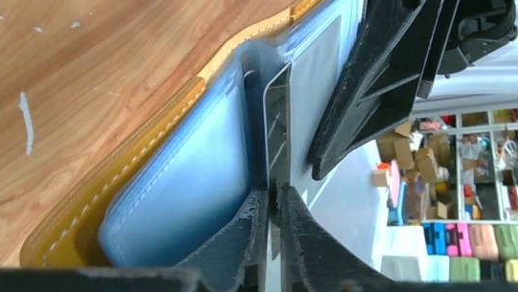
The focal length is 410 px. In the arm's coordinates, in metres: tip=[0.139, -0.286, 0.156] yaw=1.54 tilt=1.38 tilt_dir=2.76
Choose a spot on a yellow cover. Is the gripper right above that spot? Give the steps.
Yellow cover: pixel (61, 245)
Going straight down, the gripper lands at: (26, 210)
Gap right in the image ≈ -0.075 m (measured parallel to the ground, though from here the point appears right of the landing spot)
Gap up in the image ≈ -0.021 m
Image right, in the arm's axes = (cos(yaw), sin(yaw)) = (cos(1.54), sin(1.54)) = (0.031, 1.000)
Image up, in the arm's axes = (-sin(yaw), cos(yaw)) = (-1.000, 0.031)
Move = gap right × image right + gap up × image up = -0.075 × (0.031, 1.000) + (-0.021) × (-1.000, 0.031) = (0.019, -0.076) m
Target = tip + move = (0.139, -0.286) + (0.019, -0.076) = (0.158, -0.362) m
Distance to move = √(0.019² + (-0.076)²) = 0.078 m
Lined up (within 0.02 m)? 0.078 ≥ 0.02, so no
